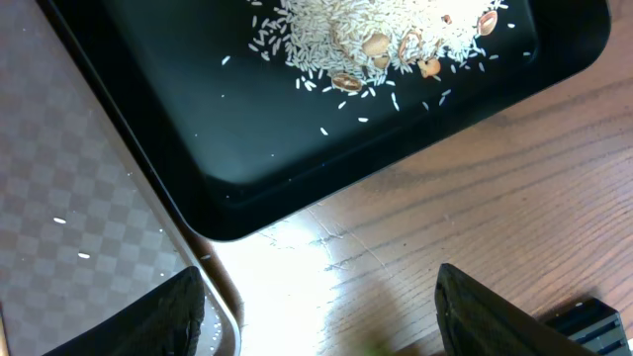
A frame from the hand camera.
1. Give the lateral move that would center the gripper on the black tray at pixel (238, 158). Give it in centimeters.
Probably 5.1 cm to the left.
2. What is the distance between the camera and the black tray? Give it in centimeters.
I'd say 21.7 cm.
